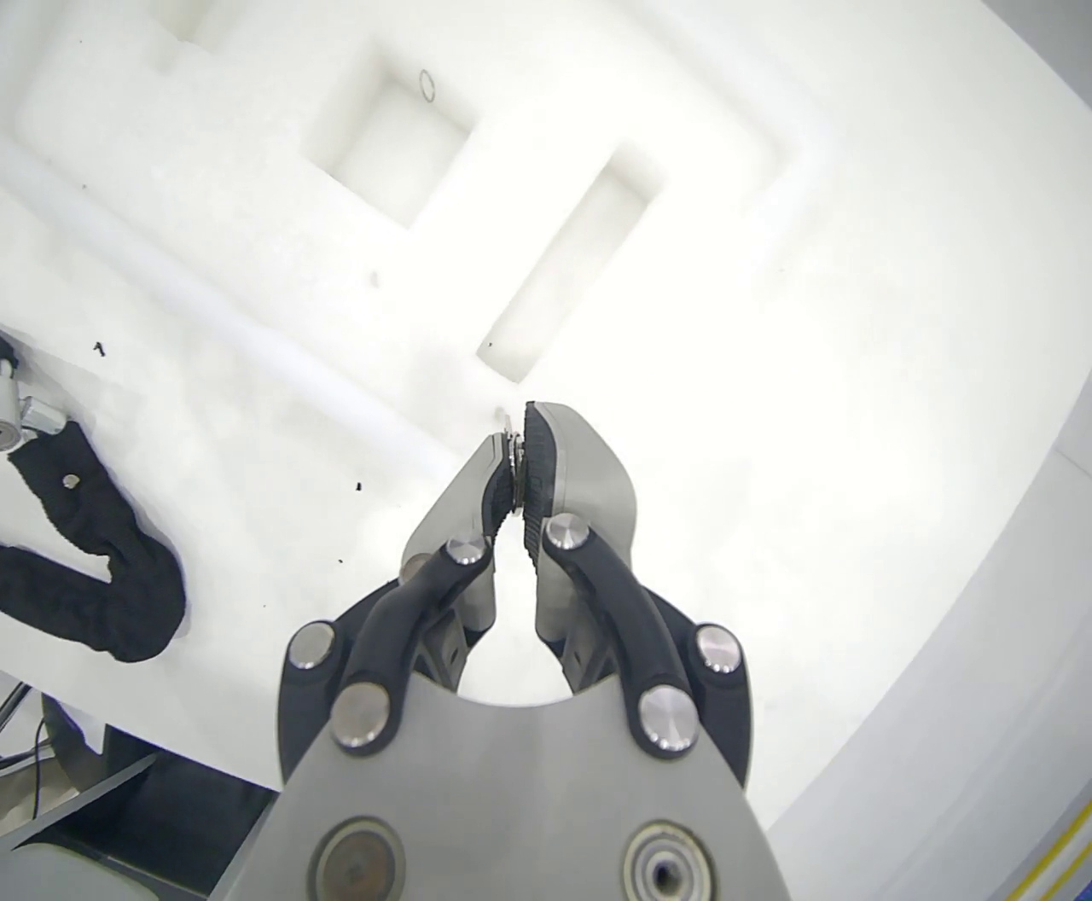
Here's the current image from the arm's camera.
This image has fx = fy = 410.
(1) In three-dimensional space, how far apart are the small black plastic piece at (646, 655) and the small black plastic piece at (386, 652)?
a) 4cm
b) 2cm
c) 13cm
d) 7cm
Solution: a
